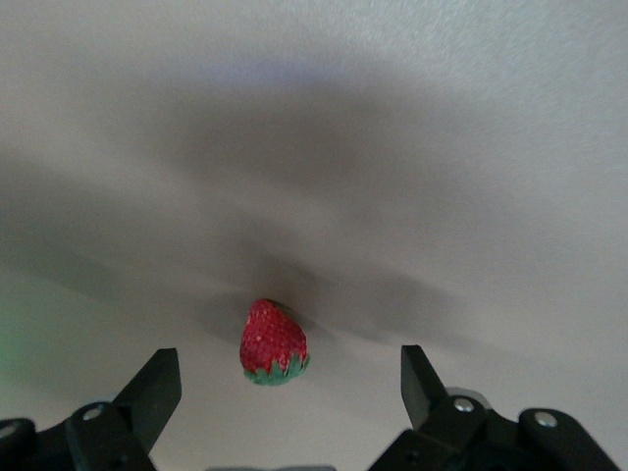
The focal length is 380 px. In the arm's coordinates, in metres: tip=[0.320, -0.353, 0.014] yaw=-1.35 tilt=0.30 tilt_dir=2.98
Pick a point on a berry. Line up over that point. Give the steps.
Berry: pixel (273, 343)
Where the gripper would land: (291, 375)
Offset right in the image ≈ -0.007 m
Offset up in the image ≈ 0.015 m
Image right, in the arm's axes = (cos(yaw), sin(yaw)) = (cos(-1.35), sin(-1.35)) = (0.219, -0.976)
Image up, in the arm's axes = (-sin(yaw), cos(yaw)) = (0.976, 0.219)
Move = offset right × image right + offset up × image up = -0.007 × (0.219, -0.976) + 0.015 × (0.976, 0.219) = (0.013, 0.010) m
Target = tip + move = (0.320, -0.353) + (0.013, 0.010) = (0.333, -0.343) m
Length of the move = √(0.013² + 0.010²) = 0.016 m
Already lined up (within 0.02 m)? 0.016 < 0.02, so yes
